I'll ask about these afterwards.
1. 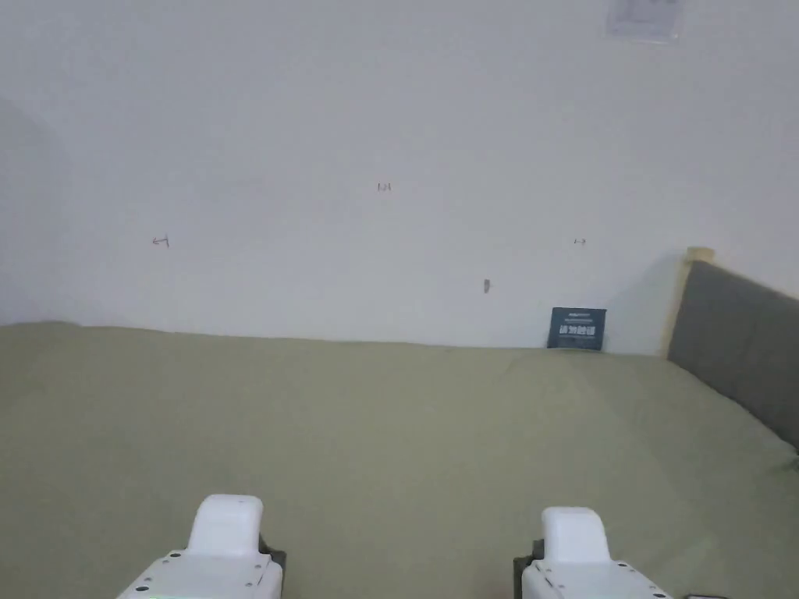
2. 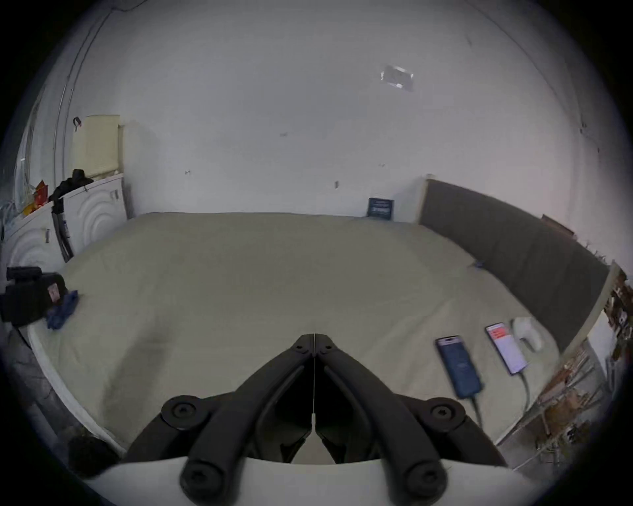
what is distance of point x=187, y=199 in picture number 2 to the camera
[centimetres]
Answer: Approximately 106 cm.
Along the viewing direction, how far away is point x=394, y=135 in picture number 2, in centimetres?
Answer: Approximately 96 cm.
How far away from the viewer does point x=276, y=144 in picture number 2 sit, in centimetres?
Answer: Approximately 97 cm.
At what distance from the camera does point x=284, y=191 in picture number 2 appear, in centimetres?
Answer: Approximately 110 cm.
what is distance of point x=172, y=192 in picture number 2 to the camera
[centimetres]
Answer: Approximately 102 cm.
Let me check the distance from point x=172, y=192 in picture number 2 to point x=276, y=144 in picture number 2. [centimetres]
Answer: Approximately 81 cm.
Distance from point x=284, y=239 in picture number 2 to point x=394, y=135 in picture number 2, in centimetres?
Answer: Approximately 95 cm.
